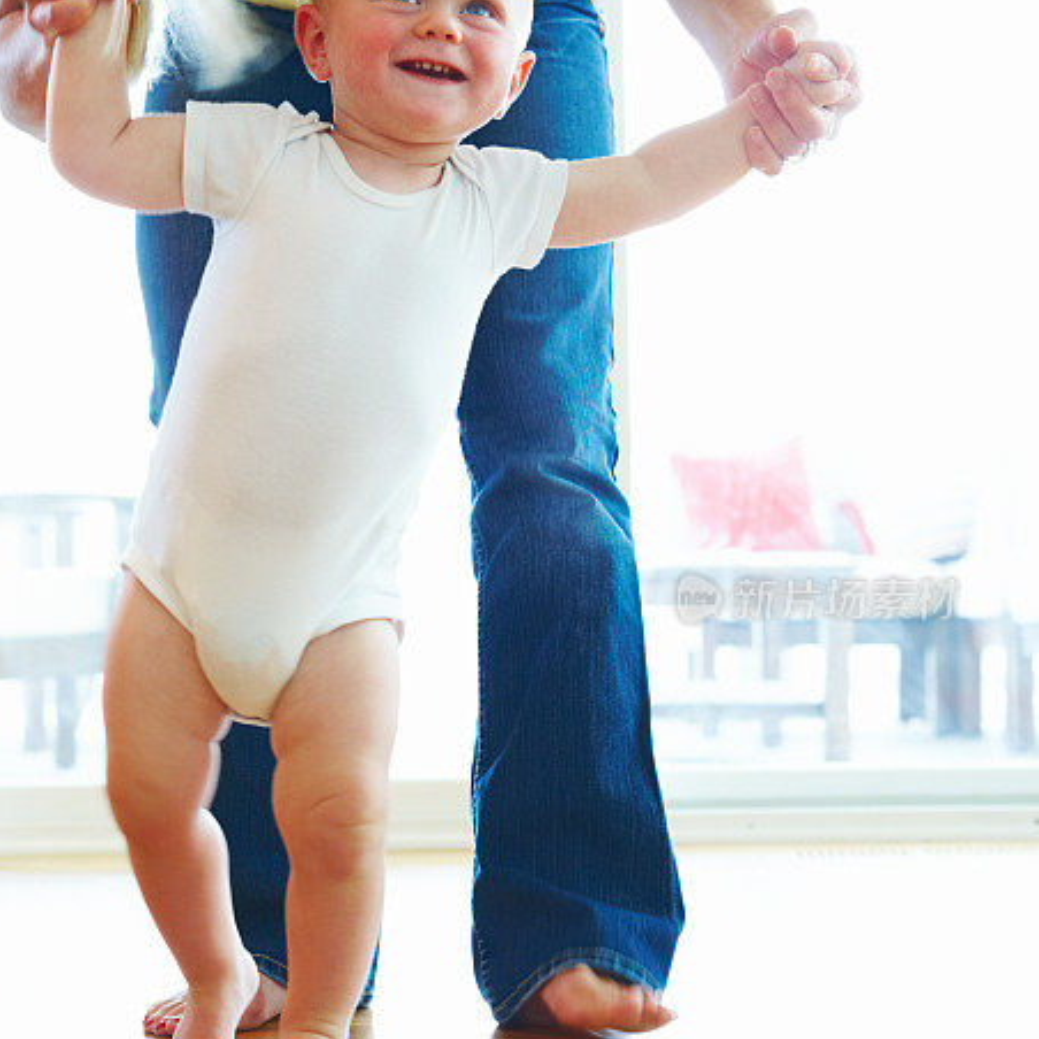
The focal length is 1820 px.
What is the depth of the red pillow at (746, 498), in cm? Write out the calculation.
Edges: (679, 498), (813, 498)
Real size ≈ 17.6 cm
Apparent size = 813 - 679 = 134 px
Distance from the camera = focal length × real size / apparent size = 1820 × 17.6 / 134 = 239.0 cm
